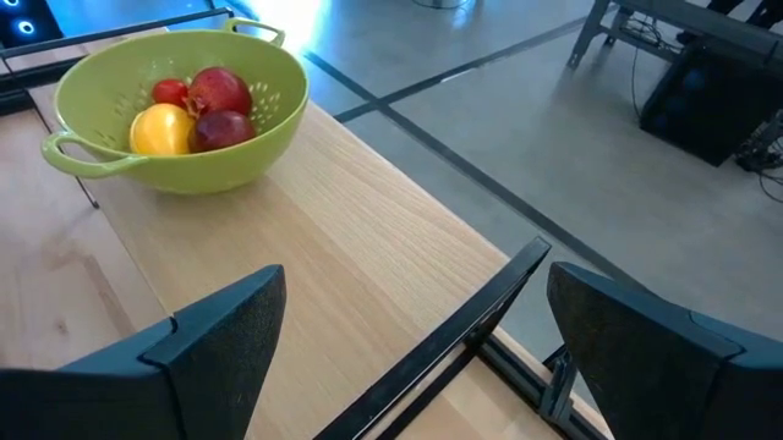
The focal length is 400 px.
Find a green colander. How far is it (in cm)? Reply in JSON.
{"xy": [102, 97], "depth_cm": 26.9}
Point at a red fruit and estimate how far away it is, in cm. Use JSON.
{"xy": [218, 93], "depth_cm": 28.6}
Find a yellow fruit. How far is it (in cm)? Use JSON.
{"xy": [162, 126], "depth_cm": 26.7}
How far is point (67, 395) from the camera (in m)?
0.04
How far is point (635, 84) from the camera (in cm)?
261.0
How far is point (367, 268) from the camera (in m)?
0.26
